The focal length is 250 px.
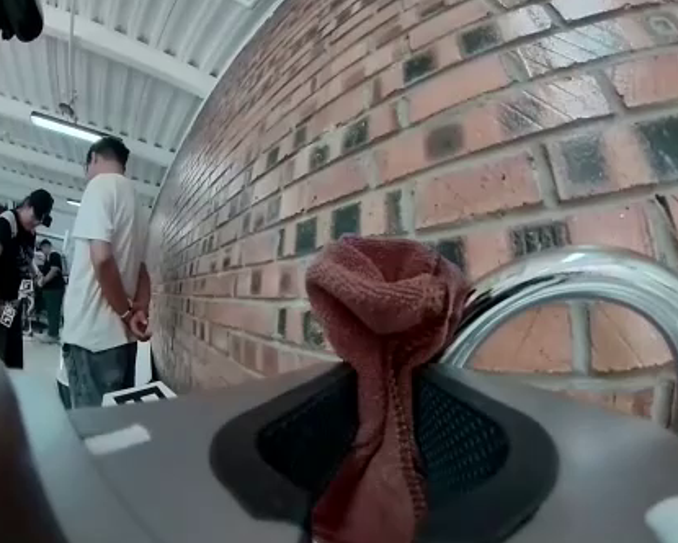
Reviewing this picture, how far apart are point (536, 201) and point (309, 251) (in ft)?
0.887

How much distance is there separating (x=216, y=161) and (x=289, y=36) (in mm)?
494

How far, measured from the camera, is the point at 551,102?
0.126 meters

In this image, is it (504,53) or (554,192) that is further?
(504,53)

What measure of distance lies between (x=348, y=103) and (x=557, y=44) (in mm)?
276

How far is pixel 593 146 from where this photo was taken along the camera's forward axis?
106mm

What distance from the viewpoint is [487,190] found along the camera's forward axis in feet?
0.558

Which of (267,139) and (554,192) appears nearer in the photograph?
(554,192)

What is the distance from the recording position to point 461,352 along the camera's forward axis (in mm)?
109

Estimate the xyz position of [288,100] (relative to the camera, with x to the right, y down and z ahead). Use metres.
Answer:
(-0.125, -0.363, 0.468)

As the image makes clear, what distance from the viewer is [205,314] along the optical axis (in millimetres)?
681

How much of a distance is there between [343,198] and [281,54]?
0.652 meters

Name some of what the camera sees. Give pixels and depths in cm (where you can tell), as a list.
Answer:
- dark red cloth (383,390): 10.1 cm
- chrome arched faucet (610,303)

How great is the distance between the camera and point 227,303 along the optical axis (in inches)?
21.55

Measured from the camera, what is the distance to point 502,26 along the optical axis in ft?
0.491

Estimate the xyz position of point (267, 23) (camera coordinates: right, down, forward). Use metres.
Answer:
(-0.450, -1.244, 0.926)

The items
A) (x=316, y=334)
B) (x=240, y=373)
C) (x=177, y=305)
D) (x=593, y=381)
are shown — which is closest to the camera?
(x=593, y=381)

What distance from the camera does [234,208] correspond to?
586 mm
